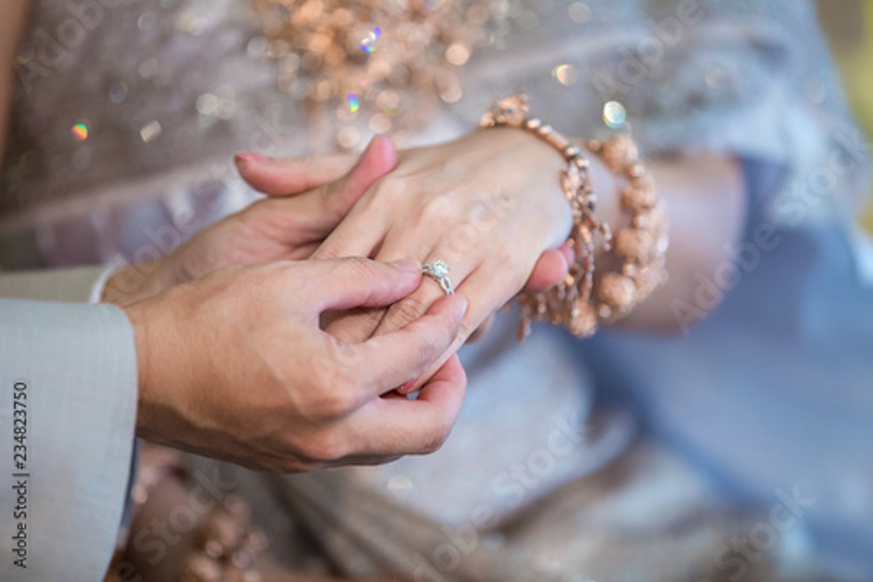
Q: If I'm looking through this camera, how far away is the beaded bracelet at 592,233 in meters? Reply in plain English.
A: 0.367 meters from the camera.
Q: Can you estimate how long the beaded bracelet at 592,233 is in meters? Reply in plain English.
A: close to 0.070 meters
